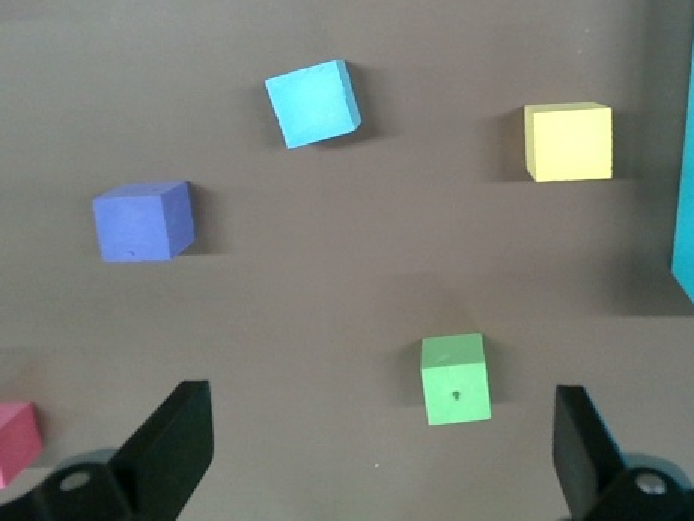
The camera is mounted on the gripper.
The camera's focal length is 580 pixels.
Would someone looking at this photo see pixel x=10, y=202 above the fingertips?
Yes
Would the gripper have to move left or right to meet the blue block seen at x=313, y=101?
Left
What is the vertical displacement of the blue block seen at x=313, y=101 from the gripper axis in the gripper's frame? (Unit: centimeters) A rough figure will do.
Up 9cm
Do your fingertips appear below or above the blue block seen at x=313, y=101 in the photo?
Below
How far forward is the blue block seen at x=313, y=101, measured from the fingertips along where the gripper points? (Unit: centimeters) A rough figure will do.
Around 33cm
